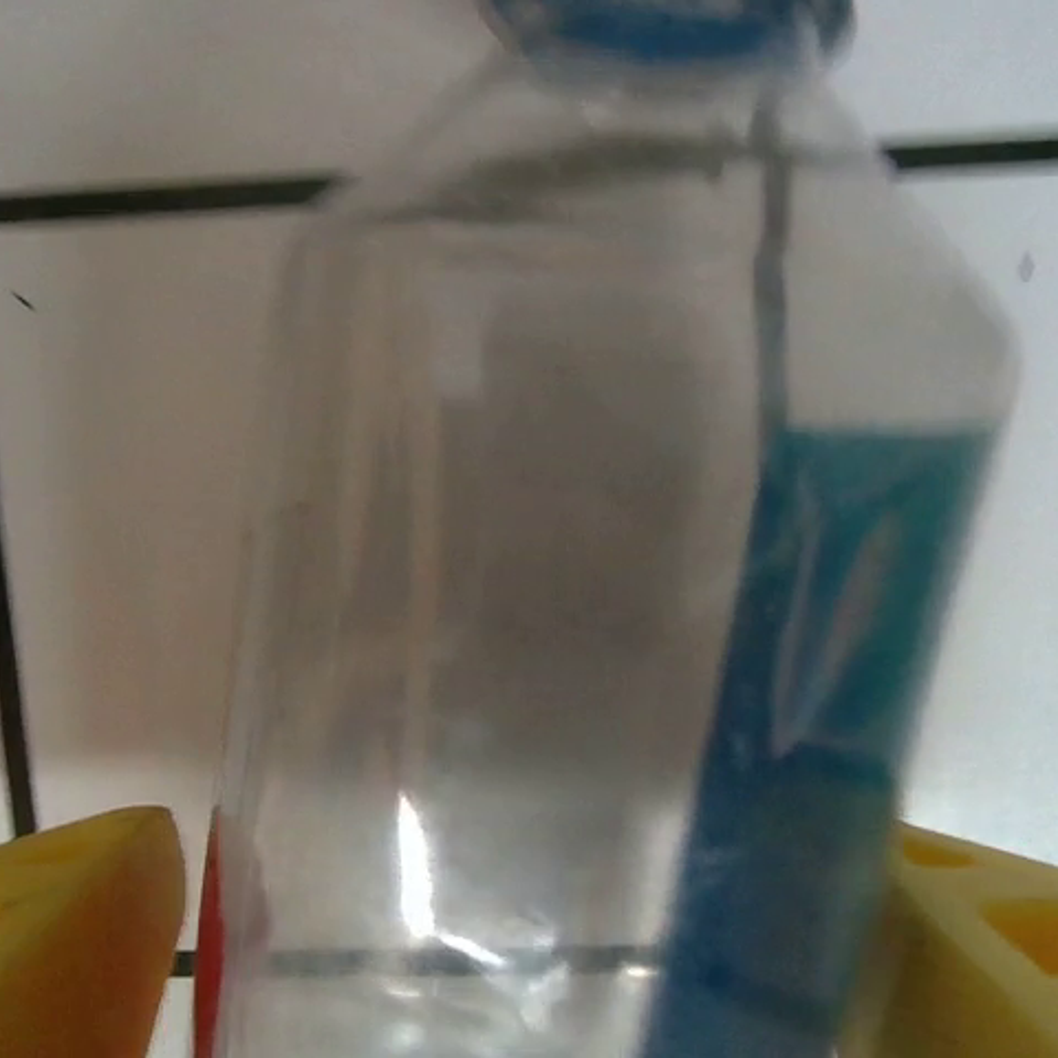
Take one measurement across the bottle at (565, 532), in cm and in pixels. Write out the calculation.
Physical span: about 8.7 cm
Edge pixels: (258, 497), (954, 577)
Apparent span = sqrt((954 - 258)^2 + (577 - 497)^2) = 701 px
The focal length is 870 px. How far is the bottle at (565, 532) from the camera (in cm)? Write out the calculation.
Distance = focal length * physical span / apparent span = 870 * 8.7 / 701 = 10.8 cm
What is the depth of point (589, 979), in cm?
11.1
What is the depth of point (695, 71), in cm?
9.9
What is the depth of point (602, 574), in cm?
10.7
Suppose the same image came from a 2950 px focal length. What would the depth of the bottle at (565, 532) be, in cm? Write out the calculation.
Distance = focal length * physical span / apparent span = 2950 * 8.7 / 701 = 36.6 cm
